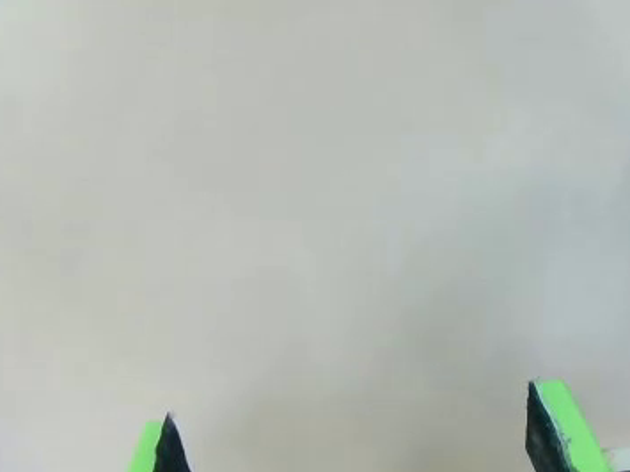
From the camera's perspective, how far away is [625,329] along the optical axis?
8.98 inches

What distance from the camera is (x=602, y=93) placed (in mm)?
235

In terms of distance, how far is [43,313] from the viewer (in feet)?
0.935

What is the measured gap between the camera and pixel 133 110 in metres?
0.279

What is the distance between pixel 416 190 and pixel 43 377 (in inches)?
7.57

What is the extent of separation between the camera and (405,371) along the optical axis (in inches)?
9.74

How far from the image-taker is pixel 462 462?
0.241 metres

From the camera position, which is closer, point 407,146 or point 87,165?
point 407,146

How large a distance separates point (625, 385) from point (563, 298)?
0.144 feet

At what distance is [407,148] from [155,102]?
11.4 cm

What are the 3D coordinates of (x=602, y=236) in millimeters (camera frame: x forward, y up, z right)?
(232, -2, 111)

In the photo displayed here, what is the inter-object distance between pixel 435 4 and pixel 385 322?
0.132 metres

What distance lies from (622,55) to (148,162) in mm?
206

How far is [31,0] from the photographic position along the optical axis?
0.975 feet

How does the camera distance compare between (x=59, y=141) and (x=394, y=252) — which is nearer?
(x=394, y=252)

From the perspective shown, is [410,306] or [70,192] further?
[70,192]

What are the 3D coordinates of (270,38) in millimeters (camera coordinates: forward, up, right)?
(266, 84, -20)

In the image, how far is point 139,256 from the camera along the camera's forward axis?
10.82 inches

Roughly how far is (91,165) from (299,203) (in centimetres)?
10.0

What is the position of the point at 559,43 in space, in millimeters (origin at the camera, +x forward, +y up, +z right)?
(239, 77, 99)

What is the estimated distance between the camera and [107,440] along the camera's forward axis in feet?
0.904
